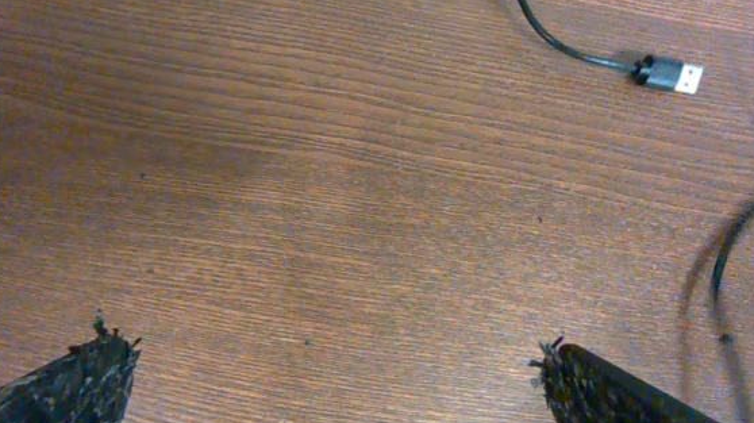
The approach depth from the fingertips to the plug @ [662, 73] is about 15.4 cm.
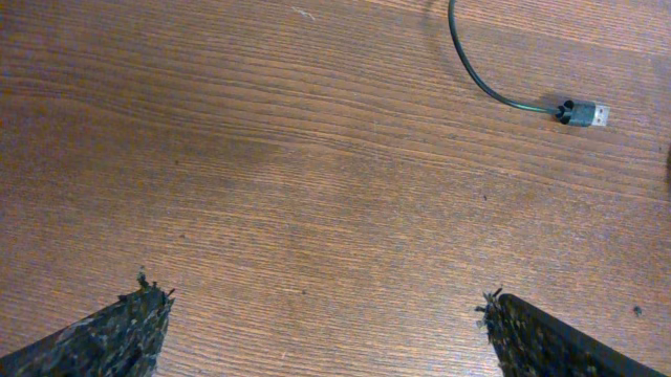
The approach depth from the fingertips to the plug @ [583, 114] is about 13.8 cm.
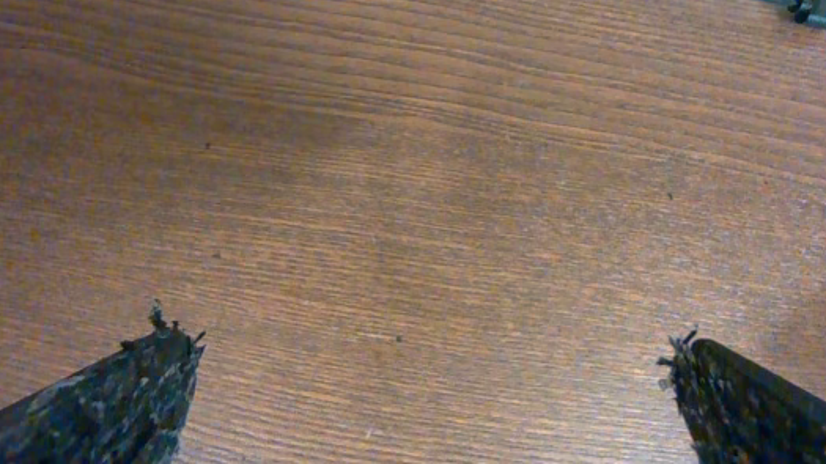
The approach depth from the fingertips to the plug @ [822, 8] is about 15.7 cm.
